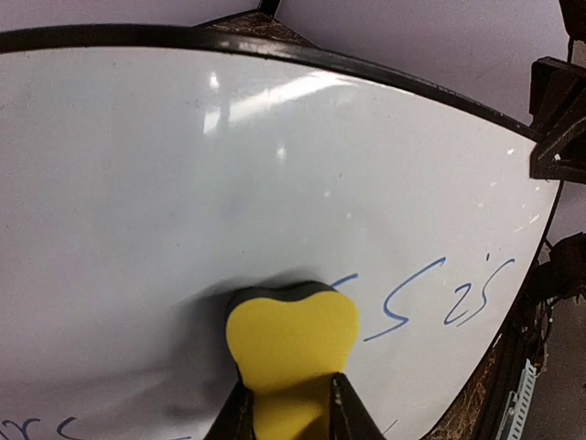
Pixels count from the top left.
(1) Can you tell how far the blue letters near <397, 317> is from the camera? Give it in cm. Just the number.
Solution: 12.9
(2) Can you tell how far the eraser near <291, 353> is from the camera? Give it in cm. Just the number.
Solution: 8.2
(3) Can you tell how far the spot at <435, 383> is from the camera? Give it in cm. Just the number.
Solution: 18.1
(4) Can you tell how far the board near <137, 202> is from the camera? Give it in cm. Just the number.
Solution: 7.4
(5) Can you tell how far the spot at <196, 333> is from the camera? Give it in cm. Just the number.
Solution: 9.5
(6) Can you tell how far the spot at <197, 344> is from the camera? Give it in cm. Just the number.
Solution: 9.7
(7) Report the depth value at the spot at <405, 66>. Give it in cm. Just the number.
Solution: 55.1
